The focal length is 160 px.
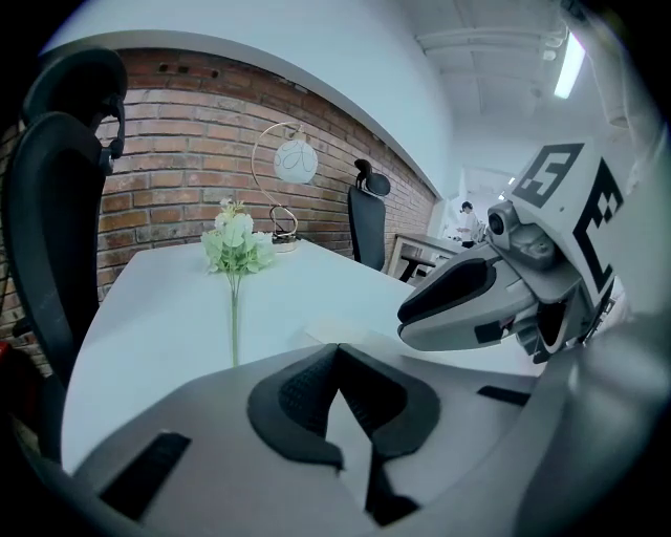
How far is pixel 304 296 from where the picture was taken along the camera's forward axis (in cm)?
26.9

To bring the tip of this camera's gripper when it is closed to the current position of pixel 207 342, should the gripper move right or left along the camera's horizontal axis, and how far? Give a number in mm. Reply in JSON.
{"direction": "left", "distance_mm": 157}

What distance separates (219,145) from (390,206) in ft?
4.252

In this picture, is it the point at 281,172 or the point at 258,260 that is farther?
the point at 281,172

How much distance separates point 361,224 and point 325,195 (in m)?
0.264

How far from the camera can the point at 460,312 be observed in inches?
3.32

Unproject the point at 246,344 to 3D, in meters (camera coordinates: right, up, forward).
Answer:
(-0.103, -0.087, 0.154)

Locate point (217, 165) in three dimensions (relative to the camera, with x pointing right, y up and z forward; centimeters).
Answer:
(-42.0, 35.9, 41.5)

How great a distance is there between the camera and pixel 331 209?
0.869 meters

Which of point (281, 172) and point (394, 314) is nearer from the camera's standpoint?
point (394, 314)

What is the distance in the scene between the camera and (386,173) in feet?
3.650

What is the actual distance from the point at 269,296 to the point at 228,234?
0.147 meters

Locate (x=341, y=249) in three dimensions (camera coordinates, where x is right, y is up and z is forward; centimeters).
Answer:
(2.4, 12.6, 105.5)

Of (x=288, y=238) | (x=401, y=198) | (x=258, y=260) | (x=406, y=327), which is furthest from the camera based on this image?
(x=401, y=198)

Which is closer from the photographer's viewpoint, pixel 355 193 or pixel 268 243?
pixel 268 243

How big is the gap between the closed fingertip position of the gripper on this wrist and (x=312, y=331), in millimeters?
99

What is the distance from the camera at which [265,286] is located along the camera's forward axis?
27.3 cm

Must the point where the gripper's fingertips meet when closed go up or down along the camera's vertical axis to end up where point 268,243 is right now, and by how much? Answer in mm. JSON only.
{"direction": "up", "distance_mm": 104}

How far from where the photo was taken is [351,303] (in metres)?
0.271

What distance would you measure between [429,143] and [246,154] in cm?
170.4

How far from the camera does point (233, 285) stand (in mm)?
251

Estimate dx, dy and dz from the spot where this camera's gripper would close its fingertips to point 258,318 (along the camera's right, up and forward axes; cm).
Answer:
(-11.6, -1.6, 8.7)

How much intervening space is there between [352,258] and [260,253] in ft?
3.038

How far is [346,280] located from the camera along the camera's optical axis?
13.90 inches

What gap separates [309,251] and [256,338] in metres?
0.372

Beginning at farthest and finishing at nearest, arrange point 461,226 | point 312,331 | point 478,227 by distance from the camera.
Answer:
point 461,226 > point 478,227 > point 312,331

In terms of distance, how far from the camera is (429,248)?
1.368 m
